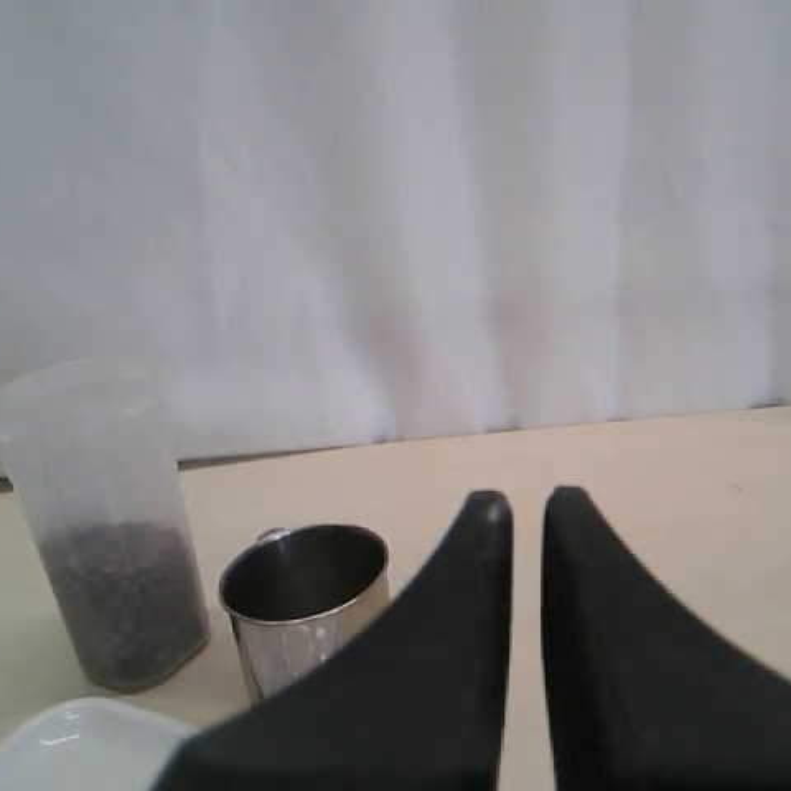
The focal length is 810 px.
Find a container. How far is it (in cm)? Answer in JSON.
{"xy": [78, 429], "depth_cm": 39.9}
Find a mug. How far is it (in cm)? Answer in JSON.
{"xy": [305, 589], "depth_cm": 44.7}
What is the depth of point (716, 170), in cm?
66.4
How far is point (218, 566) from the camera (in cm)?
56.3
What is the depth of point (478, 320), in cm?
70.0
